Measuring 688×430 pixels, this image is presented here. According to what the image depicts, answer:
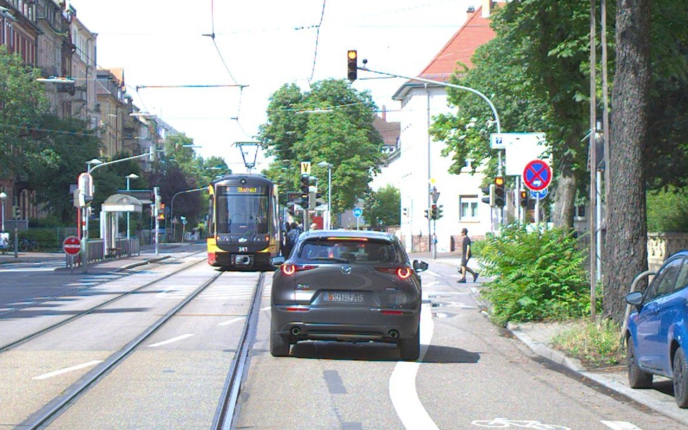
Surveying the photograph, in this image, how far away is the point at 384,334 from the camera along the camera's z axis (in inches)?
927

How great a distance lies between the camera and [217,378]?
68.5ft

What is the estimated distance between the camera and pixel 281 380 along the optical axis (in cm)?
2051

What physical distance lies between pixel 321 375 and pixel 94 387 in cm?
290

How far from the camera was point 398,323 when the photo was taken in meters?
23.5

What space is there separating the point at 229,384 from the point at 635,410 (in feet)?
13.0

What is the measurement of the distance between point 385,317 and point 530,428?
7014mm

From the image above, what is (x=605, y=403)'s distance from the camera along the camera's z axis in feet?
63.8

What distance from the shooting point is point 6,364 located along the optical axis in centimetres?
2272

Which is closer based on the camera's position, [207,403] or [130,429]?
[130,429]

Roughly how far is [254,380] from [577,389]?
3.30 meters

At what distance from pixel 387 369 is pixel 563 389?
2.36 meters

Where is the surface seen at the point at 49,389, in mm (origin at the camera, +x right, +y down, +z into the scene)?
(-2776, 1634, 19185)

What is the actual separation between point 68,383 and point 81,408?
8.01 ft

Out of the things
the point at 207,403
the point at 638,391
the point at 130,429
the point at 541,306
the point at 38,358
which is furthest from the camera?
the point at 541,306

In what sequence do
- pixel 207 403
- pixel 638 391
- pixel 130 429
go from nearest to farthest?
pixel 130 429 < pixel 207 403 < pixel 638 391

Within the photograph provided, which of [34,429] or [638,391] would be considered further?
[638,391]

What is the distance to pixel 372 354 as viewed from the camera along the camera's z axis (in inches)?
994

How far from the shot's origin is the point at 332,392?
1928cm

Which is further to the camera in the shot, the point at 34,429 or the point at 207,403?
the point at 207,403

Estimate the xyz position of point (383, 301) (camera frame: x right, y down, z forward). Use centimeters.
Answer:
(45, 98, 2345)

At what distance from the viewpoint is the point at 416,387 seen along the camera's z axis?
1989 cm

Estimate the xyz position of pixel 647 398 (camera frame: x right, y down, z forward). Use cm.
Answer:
(301, 180, 2034)
